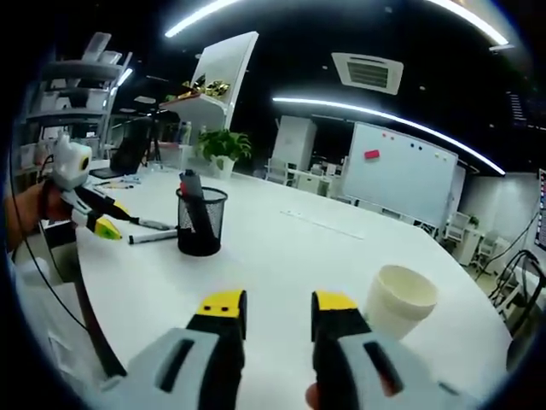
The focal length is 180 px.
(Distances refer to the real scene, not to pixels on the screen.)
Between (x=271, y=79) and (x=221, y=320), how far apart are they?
4.122m

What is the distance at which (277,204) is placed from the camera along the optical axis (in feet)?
2.286

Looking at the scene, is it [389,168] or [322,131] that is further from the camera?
[322,131]

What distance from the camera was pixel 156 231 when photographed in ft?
0.959

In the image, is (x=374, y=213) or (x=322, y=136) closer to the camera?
(x=374, y=213)

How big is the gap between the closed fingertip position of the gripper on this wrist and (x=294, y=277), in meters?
0.157

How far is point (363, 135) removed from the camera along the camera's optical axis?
118.5cm

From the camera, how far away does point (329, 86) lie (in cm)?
295.7

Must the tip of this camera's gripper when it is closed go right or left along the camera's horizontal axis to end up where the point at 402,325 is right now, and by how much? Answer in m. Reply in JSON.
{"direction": "right", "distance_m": 0.089}

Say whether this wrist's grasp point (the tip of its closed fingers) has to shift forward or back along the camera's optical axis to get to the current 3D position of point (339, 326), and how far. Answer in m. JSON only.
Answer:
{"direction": "back", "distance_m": 0.060}

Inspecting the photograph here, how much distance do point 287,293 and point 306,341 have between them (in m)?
0.083

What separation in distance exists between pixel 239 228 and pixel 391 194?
116.1 centimetres

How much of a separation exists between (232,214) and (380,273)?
0.416 m

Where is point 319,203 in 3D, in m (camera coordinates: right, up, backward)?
(0.192, 0.007, -0.884)

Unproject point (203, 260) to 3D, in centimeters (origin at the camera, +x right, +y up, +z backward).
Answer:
(-12.2, -8.8, -25.5)

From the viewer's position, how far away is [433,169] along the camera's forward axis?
3.080ft

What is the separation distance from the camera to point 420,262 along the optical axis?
39.0 centimetres

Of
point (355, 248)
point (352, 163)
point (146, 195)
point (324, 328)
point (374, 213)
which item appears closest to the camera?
point (324, 328)

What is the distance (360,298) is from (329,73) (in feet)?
11.093

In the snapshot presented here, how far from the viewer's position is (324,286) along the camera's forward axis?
0.258 m

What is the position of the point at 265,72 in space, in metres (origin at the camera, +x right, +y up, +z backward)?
(-0.306, 2.664, -2.873)

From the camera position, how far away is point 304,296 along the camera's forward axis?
22.8 cm

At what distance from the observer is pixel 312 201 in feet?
3.017

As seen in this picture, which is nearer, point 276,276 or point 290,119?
point 276,276

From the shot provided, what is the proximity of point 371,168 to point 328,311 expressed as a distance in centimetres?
132.0

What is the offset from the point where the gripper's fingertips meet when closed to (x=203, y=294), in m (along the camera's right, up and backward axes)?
(-0.108, -0.056, -0.062)

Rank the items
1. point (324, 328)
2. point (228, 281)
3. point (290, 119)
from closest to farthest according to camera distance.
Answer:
point (324, 328)
point (228, 281)
point (290, 119)
